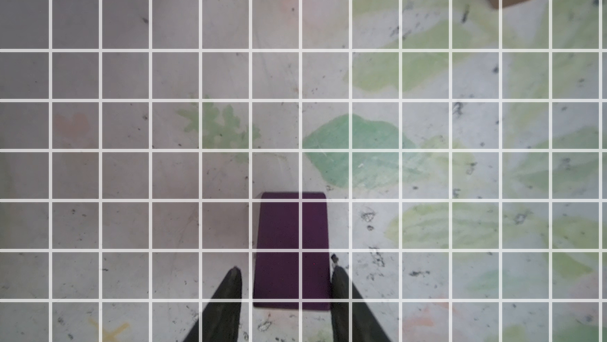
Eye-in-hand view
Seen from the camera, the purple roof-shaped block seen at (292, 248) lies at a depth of nine centimetres.
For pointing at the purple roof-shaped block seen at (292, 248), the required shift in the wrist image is up.
